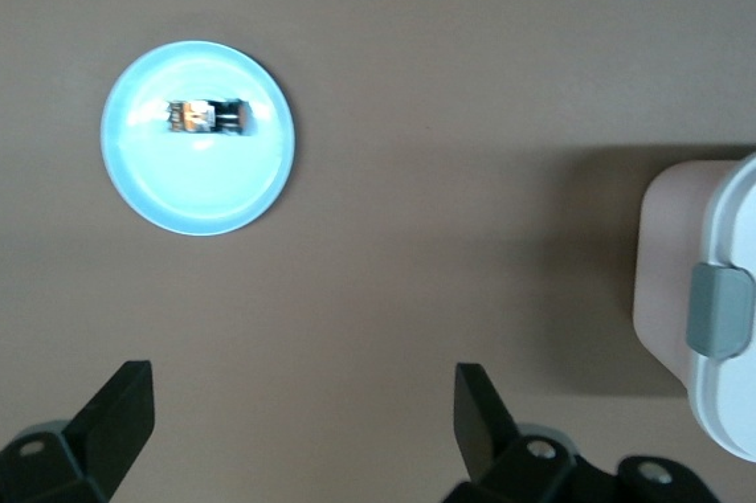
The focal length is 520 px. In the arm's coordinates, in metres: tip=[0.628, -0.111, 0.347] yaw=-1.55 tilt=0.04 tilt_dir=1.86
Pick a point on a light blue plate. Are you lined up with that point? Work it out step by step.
Light blue plate: pixel (195, 184)
Spot straight below the gripper: (339, 225)
Gap right in the picture ≈ -0.142 m
Gap up in the picture ≈ 0.044 m
Picture right, in the arm's axes = (cos(yaw), sin(yaw)) = (cos(-1.55), sin(-1.55)) = (0.021, -1.000)
Picture up, in the arm's axes = (-sin(yaw), cos(yaw)) = (1.000, 0.021)
Move = gap right × picture right + gap up × picture up = -0.142 × (0.021, -1.000) + 0.044 × (1.000, 0.021) = (0.041, 0.143) m
New position = tip + move = (0.628, -0.111) + (0.041, 0.143) = (0.669, 0.032) m
Distance to move = √(0.041² + 0.143²) = 0.149 m
Lined up (within 0.02 m)? 0.149 ≥ 0.02, so no
